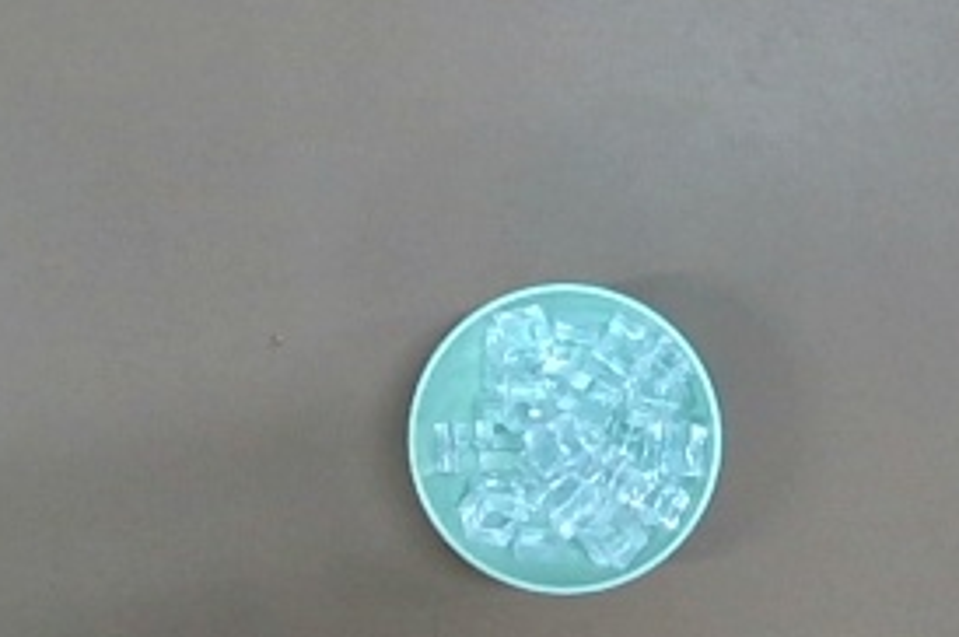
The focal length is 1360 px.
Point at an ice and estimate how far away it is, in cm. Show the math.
Location: (572, 435)
Edges: (434, 426), (713, 449)
Apparent size = √((713 − 434)² + (449 − 426)²) = 280 px
Actual size ≈ 12.1 cm
Distance from the camera = focal length × actual size / apparent size = 1360 × 12.1 / 280 = 58.8 cm
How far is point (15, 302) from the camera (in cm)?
62.6
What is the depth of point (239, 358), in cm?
62.7
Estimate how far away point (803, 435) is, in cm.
63.0
